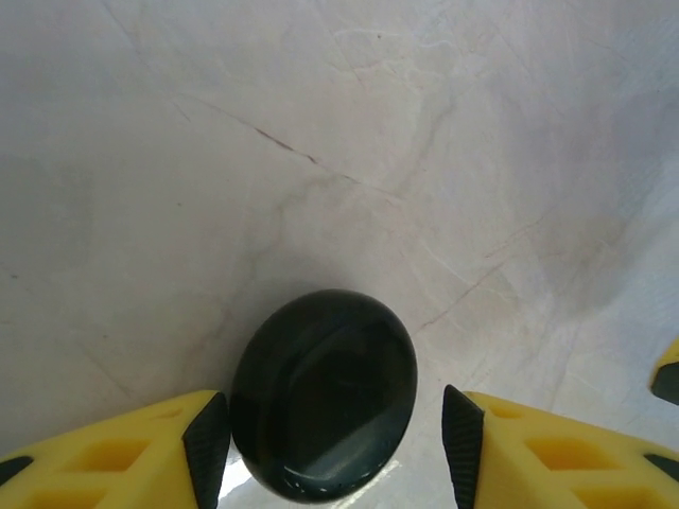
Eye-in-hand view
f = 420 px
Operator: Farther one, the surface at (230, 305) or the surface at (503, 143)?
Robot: surface at (503, 143)
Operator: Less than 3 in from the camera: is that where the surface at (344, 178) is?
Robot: No.
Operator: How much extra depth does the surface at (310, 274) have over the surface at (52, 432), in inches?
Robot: 1.3
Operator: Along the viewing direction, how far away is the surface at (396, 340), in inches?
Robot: 3.9
